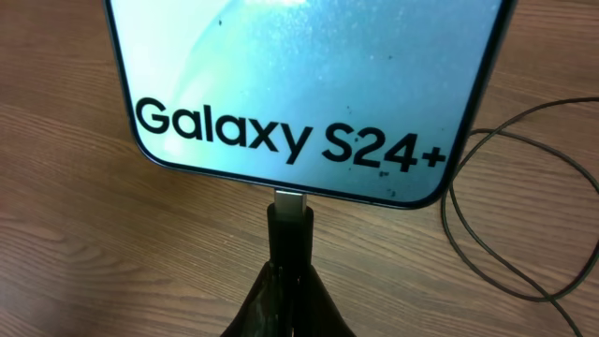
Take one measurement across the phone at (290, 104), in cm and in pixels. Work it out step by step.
Real size ≈ 7.4 cm
Edge pixels: (126, 104), (478, 104)
Size in pixels = 478 − 126 = 352 px
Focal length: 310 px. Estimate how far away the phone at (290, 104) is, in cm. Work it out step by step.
Depth = focal length × real size / size in pixels = 310 × 7.4 / 352 = 6.5 cm
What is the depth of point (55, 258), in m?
0.44
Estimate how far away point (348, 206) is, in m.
0.40
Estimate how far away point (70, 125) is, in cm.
49.4
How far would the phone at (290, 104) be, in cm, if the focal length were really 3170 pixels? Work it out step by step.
Depth = focal length × real size / size in pixels = 3170 × 7.4 / 352 = 66.6 cm
